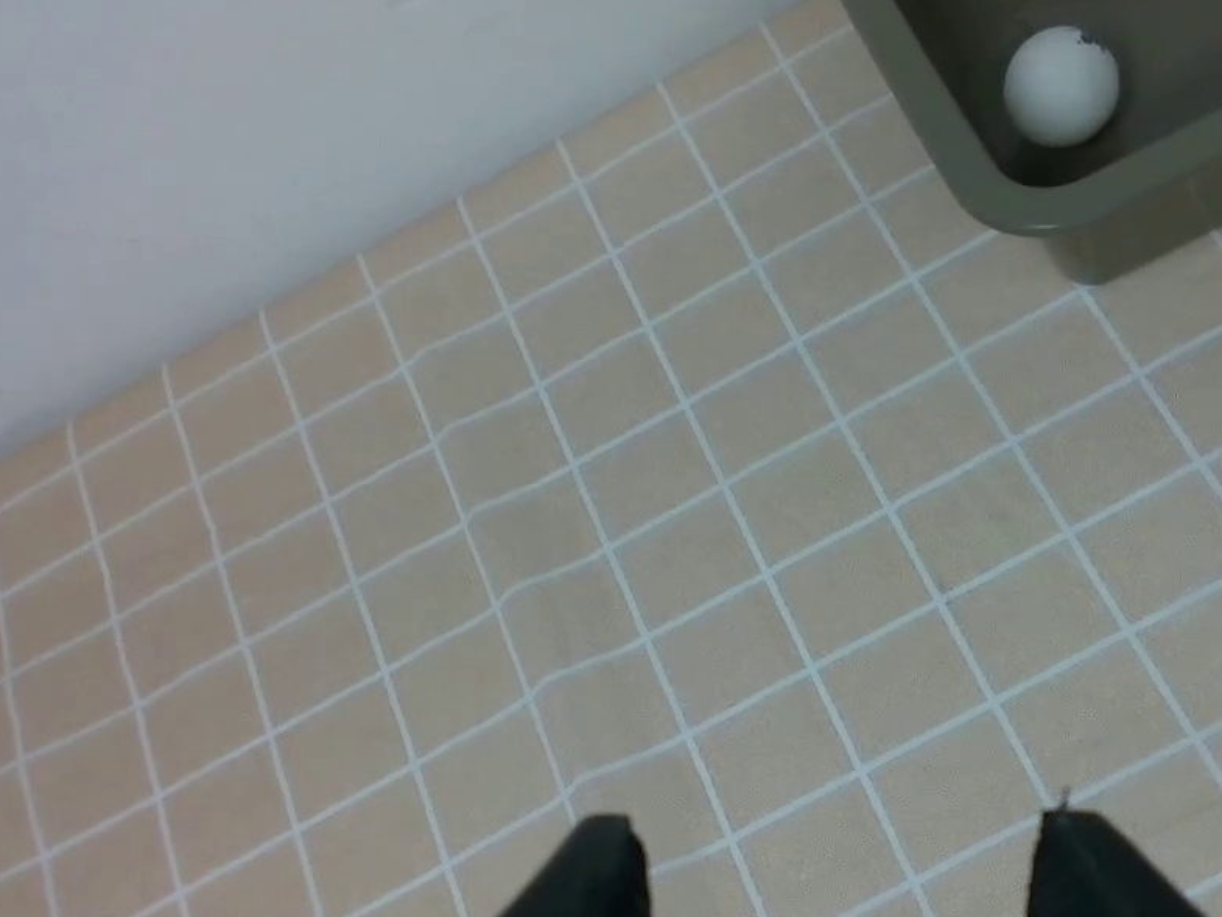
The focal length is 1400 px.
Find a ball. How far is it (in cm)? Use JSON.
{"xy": [1057, 73], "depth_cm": 48.2}
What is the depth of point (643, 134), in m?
0.573
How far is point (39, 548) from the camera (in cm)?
57.7
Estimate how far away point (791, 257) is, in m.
0.531
